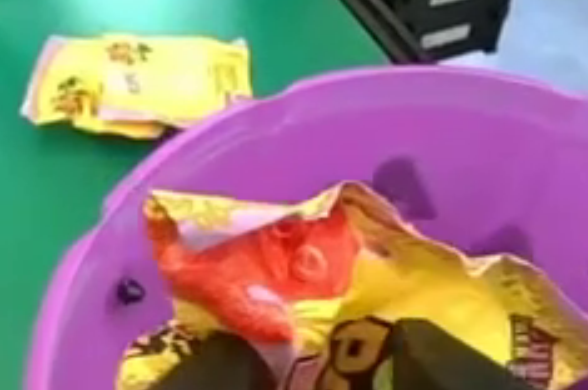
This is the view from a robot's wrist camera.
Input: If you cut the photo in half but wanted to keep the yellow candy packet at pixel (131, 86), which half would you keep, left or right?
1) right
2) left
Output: 2)
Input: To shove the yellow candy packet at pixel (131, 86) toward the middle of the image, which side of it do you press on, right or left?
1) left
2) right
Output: 1)
